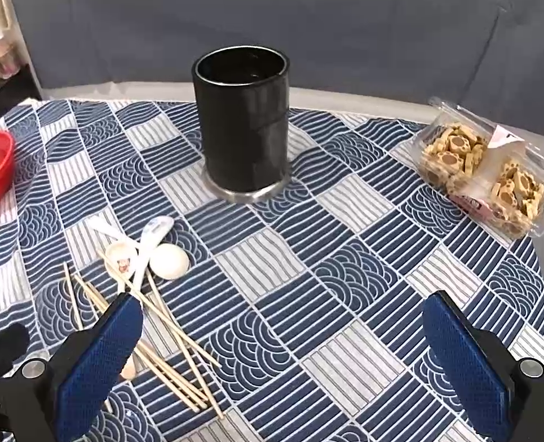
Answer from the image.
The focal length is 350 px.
Prompt: quick q: the spot at pixel (401, 339) under 20 cm from the cam?
[A] No [B] Yes
Response: [A] No

Prompt: quick q: the spot at pixel (280, 227) under 20 cm from the cam?
[A] Yes [B] No
Response: [B] No

Prompt: quick q: the spot at pixel (405, 251) under 20 cm from the cam?
[A] No [B] Yes
Response: [A] No

